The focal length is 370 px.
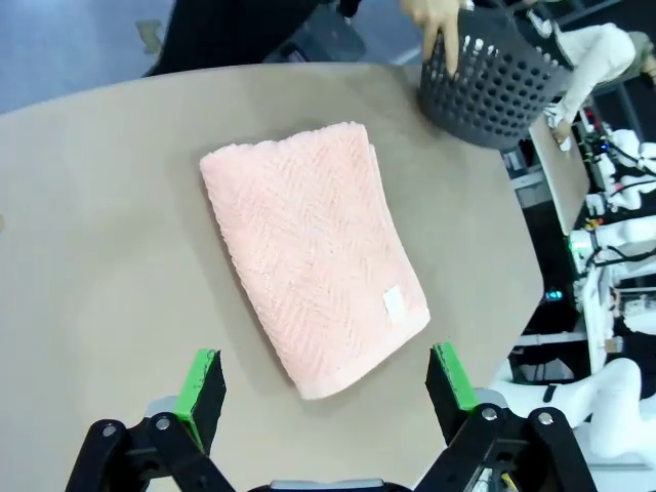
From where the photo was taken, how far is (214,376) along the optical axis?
0.411 ft

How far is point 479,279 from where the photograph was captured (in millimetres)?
628

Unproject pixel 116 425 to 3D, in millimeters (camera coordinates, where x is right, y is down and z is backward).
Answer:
(-61, 50, -87)

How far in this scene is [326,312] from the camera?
13.31 inches

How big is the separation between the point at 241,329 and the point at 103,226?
159 mm

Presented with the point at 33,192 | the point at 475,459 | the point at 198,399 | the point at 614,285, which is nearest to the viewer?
the point at 475,459

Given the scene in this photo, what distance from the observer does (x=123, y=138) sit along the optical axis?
301 millimetres

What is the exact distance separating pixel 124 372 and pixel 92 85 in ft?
4.08

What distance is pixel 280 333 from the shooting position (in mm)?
327

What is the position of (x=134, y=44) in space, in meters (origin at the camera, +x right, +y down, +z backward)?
(-0.753, -0.813, -1.166)

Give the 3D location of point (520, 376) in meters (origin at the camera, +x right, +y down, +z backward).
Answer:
(0.552, 0.357, -0.916)

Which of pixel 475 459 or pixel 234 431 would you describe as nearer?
pixel 475 459

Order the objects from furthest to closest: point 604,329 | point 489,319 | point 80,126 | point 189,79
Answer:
point 604,329 → point 489,319 → point 189,79 → point 80,126

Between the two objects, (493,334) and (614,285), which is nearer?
(493,334)

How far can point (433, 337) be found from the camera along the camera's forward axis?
20.27 inches

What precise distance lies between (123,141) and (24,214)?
11.6 cm

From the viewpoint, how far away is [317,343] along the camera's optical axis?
1.082 ft

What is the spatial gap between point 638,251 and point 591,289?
1.100ft

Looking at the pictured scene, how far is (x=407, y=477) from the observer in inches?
17.27

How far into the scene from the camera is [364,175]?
406 millimetres

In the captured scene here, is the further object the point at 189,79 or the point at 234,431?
the point at 189,79

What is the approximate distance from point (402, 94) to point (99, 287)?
54.9cm

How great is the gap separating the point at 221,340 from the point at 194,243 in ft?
0.31
